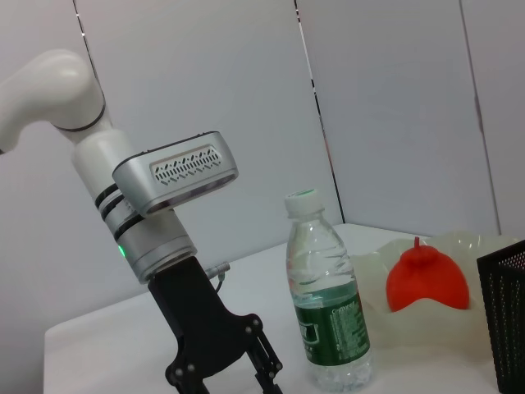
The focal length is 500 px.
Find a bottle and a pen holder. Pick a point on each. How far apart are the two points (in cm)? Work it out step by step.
Bottle: at (329, 319), depth ≈ 42.0 cm
Pen holder: at (504, 319), depth ≈ 36.1 cm
Difference across the image ≈ 12.0 cm
Depth difference = 42.0 − 36.1 = 5.9 cm
Total distance = √(difference across the image² + depth difference²) = √(12.0² + 5.9²) = 13.4 cm
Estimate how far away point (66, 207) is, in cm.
84.4
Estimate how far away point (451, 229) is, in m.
0.77
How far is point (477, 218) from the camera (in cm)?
71.8
